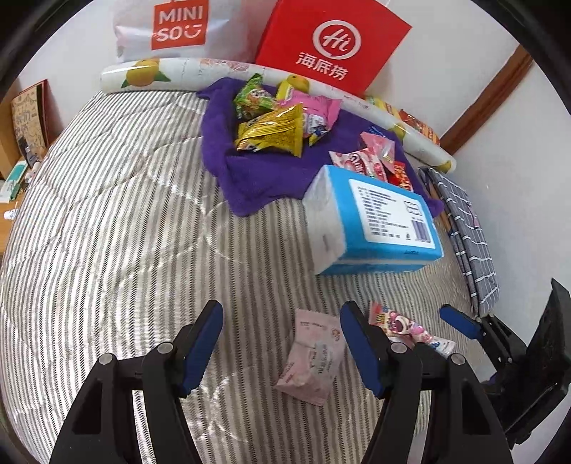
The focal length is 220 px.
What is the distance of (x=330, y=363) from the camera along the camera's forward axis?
0.16 metres

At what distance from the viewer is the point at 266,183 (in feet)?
0.64

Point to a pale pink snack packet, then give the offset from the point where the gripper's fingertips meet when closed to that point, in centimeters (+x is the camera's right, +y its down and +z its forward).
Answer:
(314, 357), offset (2.7, 5.2, 2.7)

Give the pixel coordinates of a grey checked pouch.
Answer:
(468, 228)

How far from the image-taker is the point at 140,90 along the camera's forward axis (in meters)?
0.23

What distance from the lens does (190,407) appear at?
0.383 feet

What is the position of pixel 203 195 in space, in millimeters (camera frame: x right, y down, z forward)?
(-76, -51, 199)

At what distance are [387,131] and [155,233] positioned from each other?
17.50 inches

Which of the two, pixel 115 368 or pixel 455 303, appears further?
pixel 455 303

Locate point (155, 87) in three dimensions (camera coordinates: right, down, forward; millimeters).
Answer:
(-202, -256, 235)

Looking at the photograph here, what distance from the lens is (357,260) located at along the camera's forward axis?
0.569 feet

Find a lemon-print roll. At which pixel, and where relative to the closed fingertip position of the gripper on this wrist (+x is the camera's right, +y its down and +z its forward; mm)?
(186, 71), offset (-143, -299, 96)

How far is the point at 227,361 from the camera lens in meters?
0.14

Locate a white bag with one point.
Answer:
(178, 28)

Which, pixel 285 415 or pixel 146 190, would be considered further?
pixel 146 190

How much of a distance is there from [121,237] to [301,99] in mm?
263

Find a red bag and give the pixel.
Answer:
(331, 43)

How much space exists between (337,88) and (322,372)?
1.387ft

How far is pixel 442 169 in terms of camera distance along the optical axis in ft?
1.59

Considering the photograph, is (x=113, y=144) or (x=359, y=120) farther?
(x=359, y=120)

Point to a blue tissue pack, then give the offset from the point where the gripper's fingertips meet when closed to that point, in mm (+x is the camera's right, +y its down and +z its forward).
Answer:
(378, 221), offset (85, -57, 47)

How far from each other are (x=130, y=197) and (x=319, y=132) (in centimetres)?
24.1

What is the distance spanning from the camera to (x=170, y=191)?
0.19 metres
